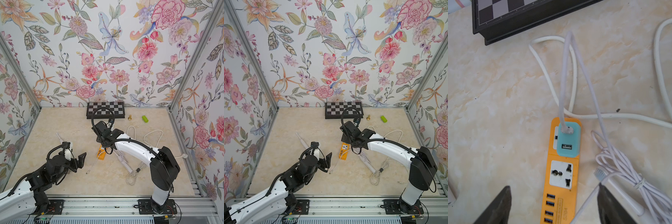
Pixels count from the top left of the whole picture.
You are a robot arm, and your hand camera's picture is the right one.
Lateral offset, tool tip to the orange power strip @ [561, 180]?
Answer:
9 millimeters to the right.
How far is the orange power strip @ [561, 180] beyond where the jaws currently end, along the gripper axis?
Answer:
82 millimeters.
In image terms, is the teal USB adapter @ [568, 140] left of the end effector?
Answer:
Nope.
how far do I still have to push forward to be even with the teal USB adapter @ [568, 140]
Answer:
77 millimeters.
